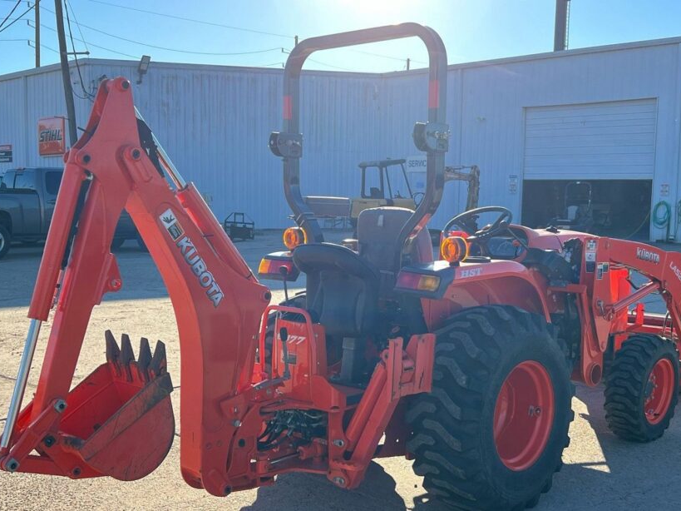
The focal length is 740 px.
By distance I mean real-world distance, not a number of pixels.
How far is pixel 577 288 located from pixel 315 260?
2.10 m

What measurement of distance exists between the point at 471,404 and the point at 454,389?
11cm

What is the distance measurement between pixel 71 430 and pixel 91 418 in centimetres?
11

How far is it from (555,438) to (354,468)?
134cm

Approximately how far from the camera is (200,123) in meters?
26.8

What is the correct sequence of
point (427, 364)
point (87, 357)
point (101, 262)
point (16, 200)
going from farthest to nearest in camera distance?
point (16, 200) → point (87, 357) → point (427, 364) → point (101, 262)

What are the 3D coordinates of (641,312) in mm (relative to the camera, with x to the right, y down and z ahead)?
(2553, 484, 6138)

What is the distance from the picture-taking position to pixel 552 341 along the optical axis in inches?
164

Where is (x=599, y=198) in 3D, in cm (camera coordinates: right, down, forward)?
(1076, -237, 3017)

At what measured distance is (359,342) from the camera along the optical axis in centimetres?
398

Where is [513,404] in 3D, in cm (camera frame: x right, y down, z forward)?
(103, 89, 436)

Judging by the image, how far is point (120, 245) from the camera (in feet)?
62.5

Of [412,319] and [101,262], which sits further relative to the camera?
[412,319]

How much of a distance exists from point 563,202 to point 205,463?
83.8 feet

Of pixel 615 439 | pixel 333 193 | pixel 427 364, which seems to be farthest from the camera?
pixel 333 193

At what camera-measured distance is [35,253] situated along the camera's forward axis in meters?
17.8

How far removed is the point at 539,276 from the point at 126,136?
3.04 m

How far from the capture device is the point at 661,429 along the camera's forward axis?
5302 mm

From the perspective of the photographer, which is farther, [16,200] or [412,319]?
[16,200]

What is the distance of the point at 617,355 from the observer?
5.31m

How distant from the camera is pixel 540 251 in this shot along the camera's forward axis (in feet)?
16.7

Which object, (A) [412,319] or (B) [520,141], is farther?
(B) [520,141]

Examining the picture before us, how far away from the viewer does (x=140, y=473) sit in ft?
10.9
